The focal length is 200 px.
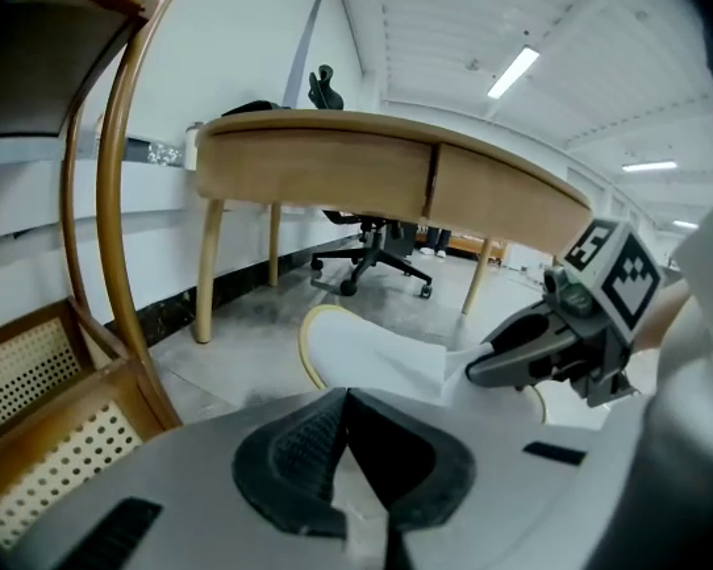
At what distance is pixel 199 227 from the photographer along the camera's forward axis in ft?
1.39

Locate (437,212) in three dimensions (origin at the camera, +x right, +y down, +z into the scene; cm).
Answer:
(12.4, -11.0, 28.4)

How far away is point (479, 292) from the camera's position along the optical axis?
122.3 centimetres

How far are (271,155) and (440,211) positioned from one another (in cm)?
28.0

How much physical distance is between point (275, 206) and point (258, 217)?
8.8 centimetres

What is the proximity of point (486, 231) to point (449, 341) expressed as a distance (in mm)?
408

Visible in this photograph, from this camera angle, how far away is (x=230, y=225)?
0.55m

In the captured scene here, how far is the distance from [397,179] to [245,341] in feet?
1.56

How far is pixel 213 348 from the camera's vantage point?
15.05 inches

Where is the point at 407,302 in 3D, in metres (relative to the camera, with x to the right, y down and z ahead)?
(0.222, 0.075, 0.860)

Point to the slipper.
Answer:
(372, 353)

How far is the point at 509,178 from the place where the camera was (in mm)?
260

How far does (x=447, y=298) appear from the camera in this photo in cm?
101.4

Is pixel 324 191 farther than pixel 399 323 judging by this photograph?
No

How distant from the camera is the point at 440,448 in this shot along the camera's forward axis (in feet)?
0.16

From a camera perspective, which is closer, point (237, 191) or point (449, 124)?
point (237, 191)

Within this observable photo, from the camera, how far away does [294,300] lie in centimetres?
69.7

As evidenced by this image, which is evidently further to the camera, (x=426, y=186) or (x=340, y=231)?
(x=340, y=231)
